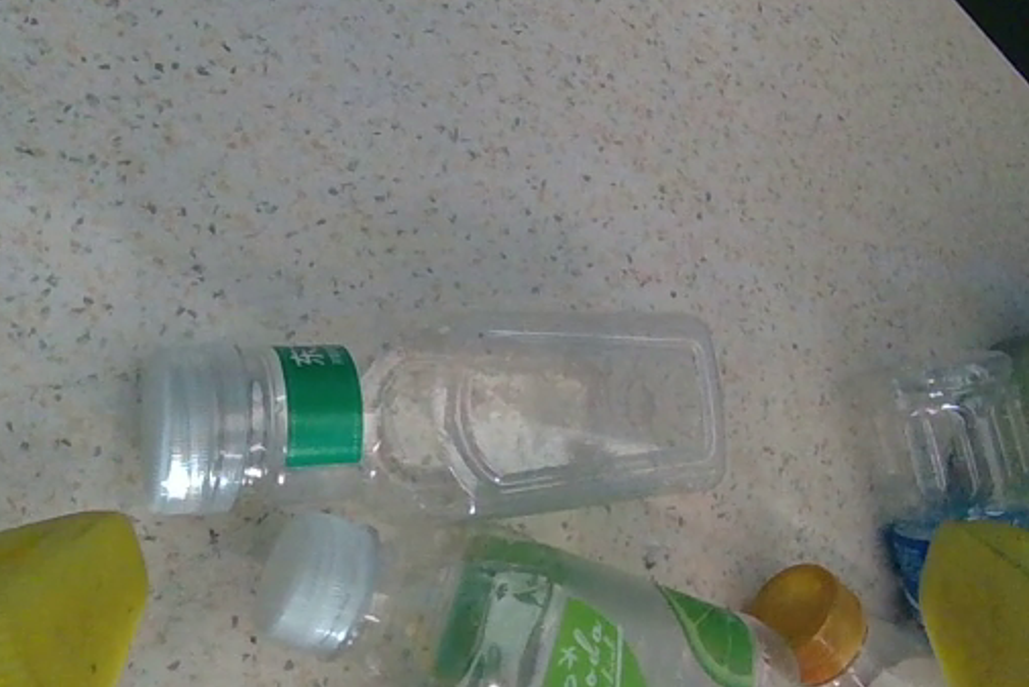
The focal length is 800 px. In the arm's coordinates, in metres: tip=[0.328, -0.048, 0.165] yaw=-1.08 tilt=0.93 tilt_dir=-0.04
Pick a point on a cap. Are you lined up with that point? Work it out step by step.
Cap: at (807, 604)
Going straight down, the gripper lands at: (215, 523)
Offset right in the image ≈ 0.206 m
Offset up in the image ≈ -0.028 m
Image right, in the arm's axes = (cos(yaw), sin(yaw)) = (cos(-1.08), sin(-1.08)) = (0.471, -0.882)
Image up, in the arm's axes = (-sin(yaw), cos(yaw)) = (0.882, 0.471)
Move = offset right × image right + offset up × image up = 0.206 × (0.471, -0.882) + (-0.028) × (0.882, 0.471) = (0.072, -0.195) m
Goal = tip + move = (0.328, -0.048) + (0.072, -0.195) = (0.400, -0.243) m
Length of the move = √(0.072² + (-0.195)²) = 0.208 m
Lined up (within 0.02 m)? 0.208 ≥ 0.02, so no
